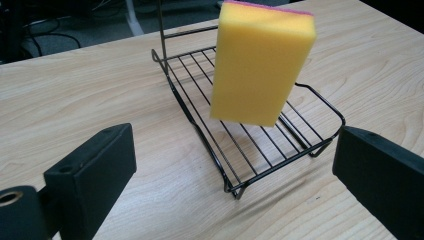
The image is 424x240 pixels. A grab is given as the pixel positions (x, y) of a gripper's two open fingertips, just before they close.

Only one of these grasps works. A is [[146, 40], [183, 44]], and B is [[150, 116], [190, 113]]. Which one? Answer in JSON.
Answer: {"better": "A", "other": "slips"}

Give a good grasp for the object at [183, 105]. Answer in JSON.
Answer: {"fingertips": [[151, 39], [180, 43]]}

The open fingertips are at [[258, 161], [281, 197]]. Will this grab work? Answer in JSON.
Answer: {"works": true}

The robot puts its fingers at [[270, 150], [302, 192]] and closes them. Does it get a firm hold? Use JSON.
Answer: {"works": true}

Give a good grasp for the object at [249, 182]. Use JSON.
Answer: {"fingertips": [[276, 159], [292, 181]]}

